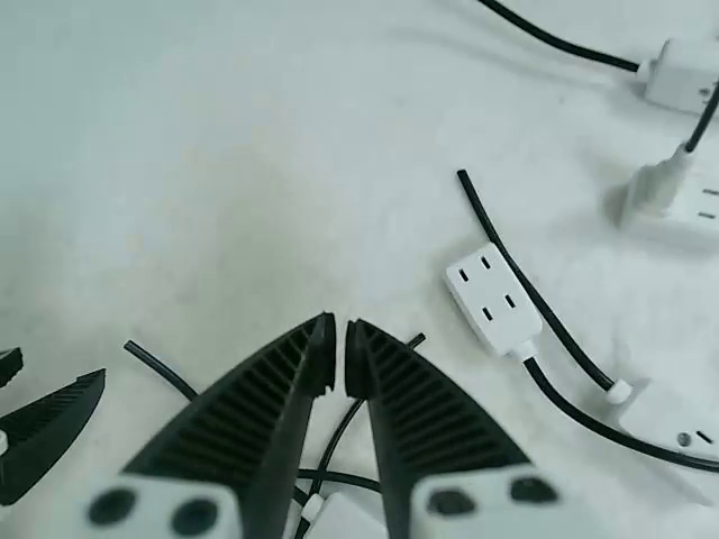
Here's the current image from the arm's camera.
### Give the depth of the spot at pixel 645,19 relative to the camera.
It's roughly 0.284 m from the lens.

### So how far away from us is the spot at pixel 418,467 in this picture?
0.086 m or so.

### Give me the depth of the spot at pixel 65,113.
The camera is 0.347 m from the spot at pixel 65,113.

